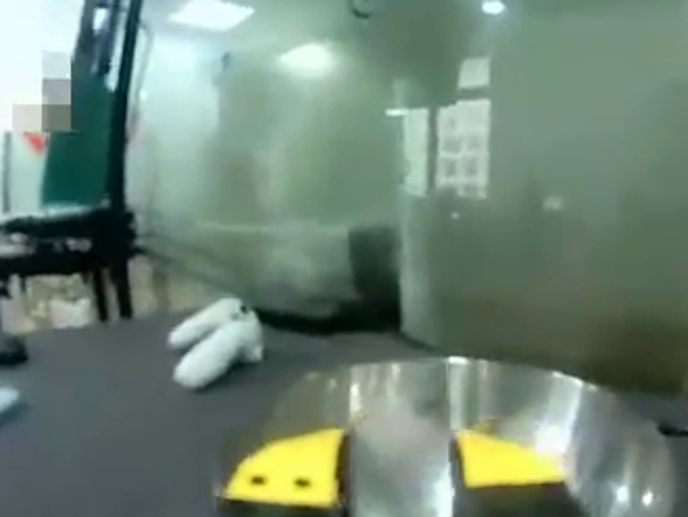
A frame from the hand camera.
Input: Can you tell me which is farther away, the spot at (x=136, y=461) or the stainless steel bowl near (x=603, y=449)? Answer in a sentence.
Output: That would be the spot at (x=136, y=461).
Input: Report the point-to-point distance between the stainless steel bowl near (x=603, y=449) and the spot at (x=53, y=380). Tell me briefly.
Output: Roughly 51.3 cm.
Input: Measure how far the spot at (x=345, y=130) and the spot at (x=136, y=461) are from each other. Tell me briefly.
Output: 56.3 cm or so.
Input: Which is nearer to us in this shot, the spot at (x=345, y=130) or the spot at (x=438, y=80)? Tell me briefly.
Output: Going with the spot at (x=438, y=80).
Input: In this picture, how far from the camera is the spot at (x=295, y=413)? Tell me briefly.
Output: About 22.6 cm from the camera.
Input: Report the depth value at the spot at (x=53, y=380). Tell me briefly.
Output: Somewhere near 40.4 cm.
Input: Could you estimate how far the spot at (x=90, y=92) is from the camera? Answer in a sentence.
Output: I'd estimate 68.4 cm.
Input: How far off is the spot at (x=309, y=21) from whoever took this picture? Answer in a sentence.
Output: It's about 72.5 cm away.
